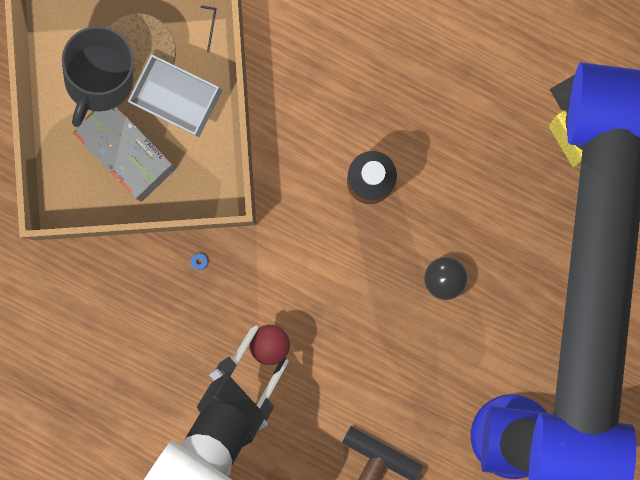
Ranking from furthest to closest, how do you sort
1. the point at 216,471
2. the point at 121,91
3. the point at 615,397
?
the point at 121,91
the point at 216,471
the point at 615,397

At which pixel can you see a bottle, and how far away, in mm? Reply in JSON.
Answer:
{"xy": [371, 177], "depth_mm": 2174}

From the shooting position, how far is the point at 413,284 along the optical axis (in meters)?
2.323

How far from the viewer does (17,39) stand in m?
2.246

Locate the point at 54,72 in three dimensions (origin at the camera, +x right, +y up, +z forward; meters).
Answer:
(-0.360, 0.227, 2.331)

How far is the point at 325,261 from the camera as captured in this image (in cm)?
232.5

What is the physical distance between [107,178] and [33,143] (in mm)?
110

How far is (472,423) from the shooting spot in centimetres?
230.9

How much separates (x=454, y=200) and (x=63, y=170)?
1.742ft

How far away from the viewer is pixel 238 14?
87.21 inches

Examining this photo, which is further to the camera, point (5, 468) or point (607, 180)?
point (5, 468)

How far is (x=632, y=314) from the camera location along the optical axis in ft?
7.615

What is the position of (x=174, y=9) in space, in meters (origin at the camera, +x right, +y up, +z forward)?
(-0.198, 0.313, 2.333)

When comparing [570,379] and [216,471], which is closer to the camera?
[570,379]

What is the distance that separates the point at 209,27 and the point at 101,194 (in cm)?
27.0

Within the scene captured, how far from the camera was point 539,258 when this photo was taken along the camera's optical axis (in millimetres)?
2324

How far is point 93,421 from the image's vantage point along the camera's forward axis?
2.318 metres

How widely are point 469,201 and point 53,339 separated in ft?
1.944
